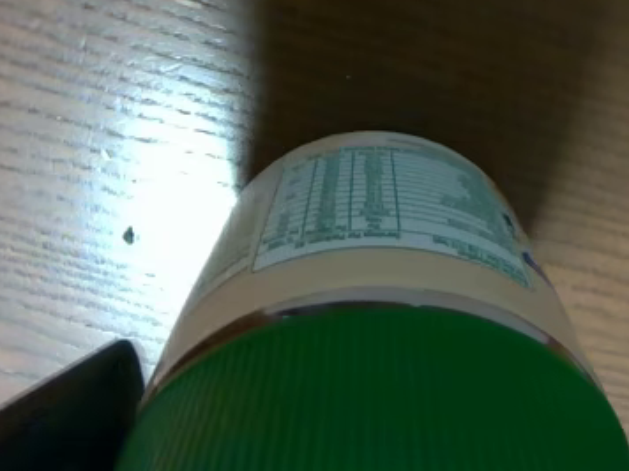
Is the green-lidded jar at a distance of less than 80mm from the tips of the gripper fingers? Answer yes or no.
Yes

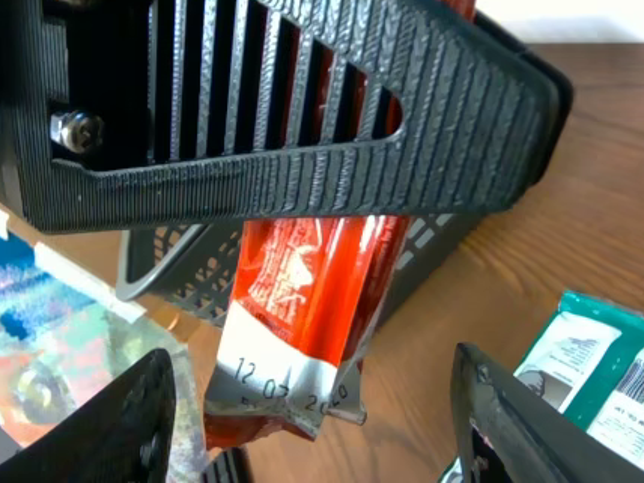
Is the green-edged pack at a distance of less than 300mm from the tips of the gripper fingers? Answer yes or no.
No

